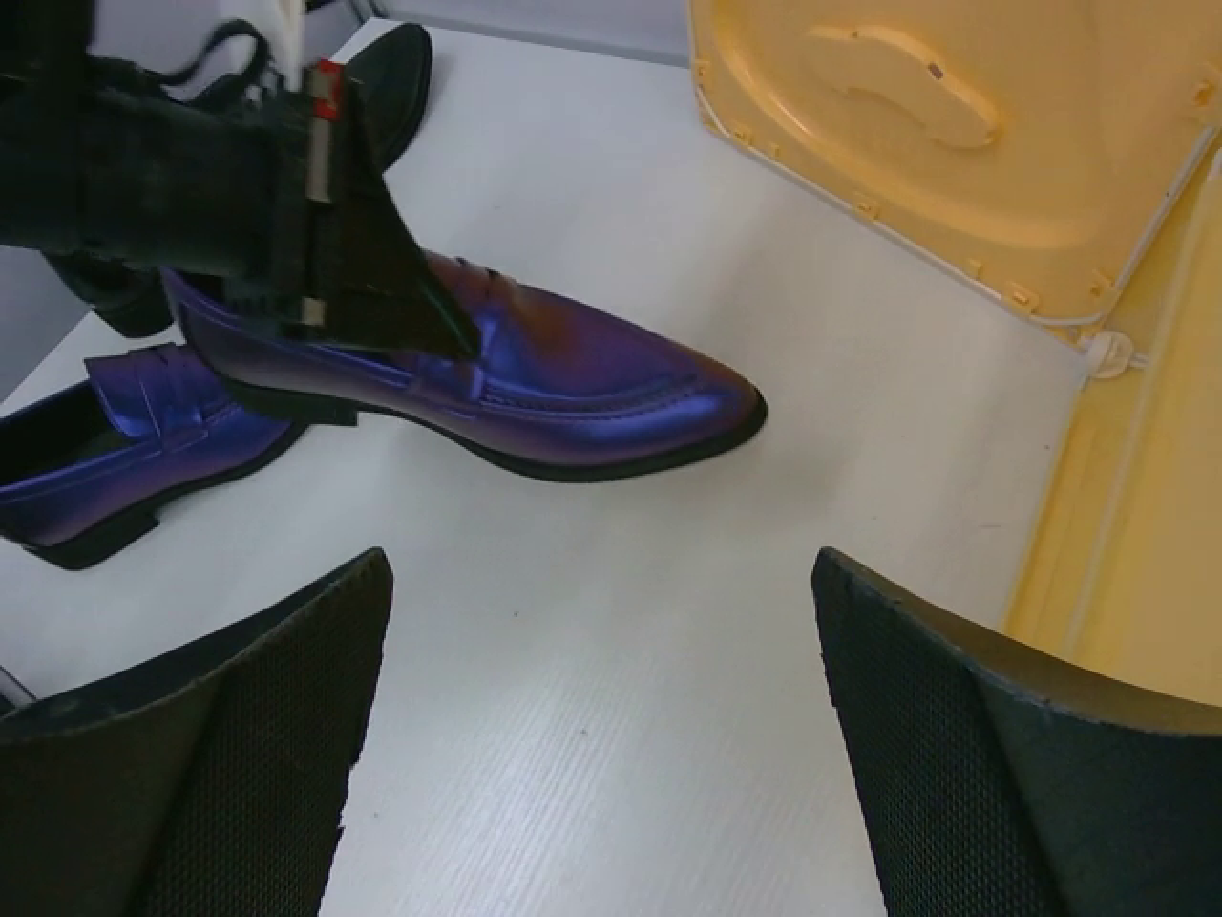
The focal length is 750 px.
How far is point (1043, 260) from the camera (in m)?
0.45
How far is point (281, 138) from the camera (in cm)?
25.6
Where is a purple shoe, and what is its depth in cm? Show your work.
Position in the image: (146, 434)
Opposite edges: (86, 366), (165, 502)
Span in the image = √((165 − 86)² + (502 − 366)²) = 157 px
Real span ≈ 10.5 cm
Distance = focal length × real span / span in the image = 750 × 10.5 / 157 = 50.2 cm
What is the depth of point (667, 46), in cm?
67.8
